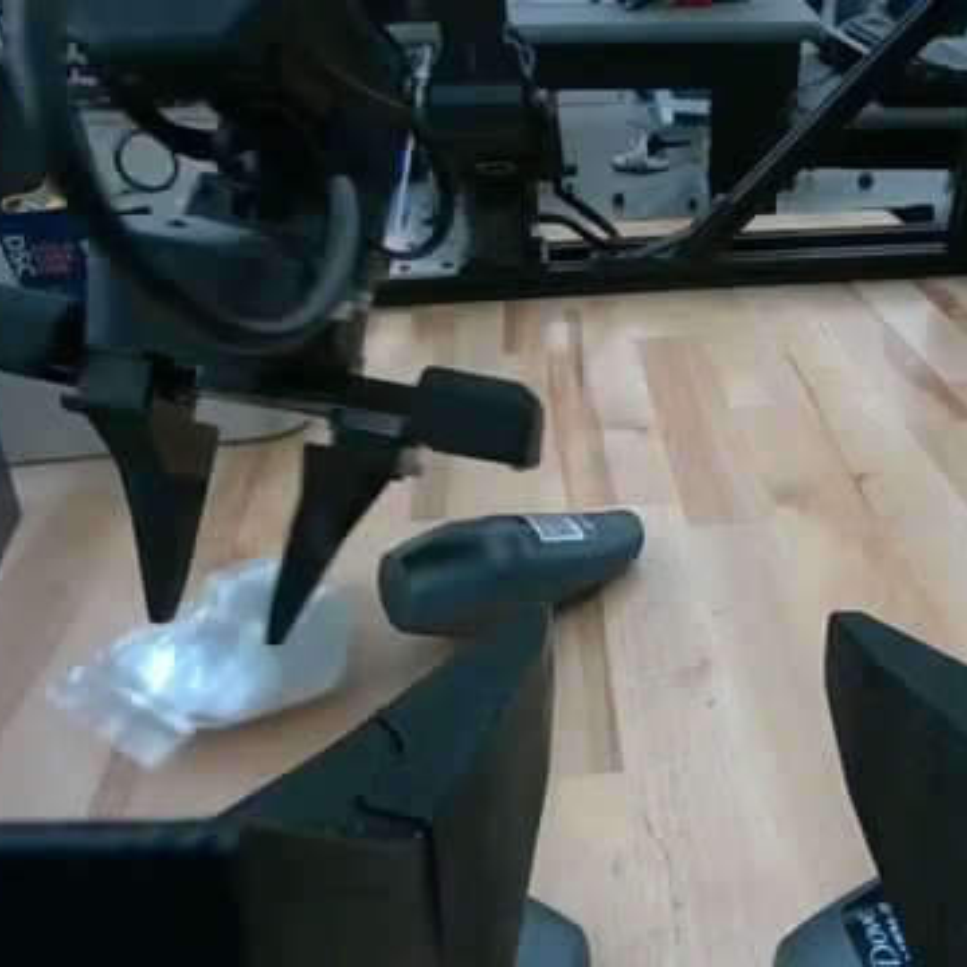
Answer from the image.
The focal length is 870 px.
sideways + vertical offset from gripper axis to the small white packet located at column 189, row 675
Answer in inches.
left by 6.1 in, down by 4.1 in
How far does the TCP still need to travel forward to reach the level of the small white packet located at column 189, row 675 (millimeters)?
158 mm
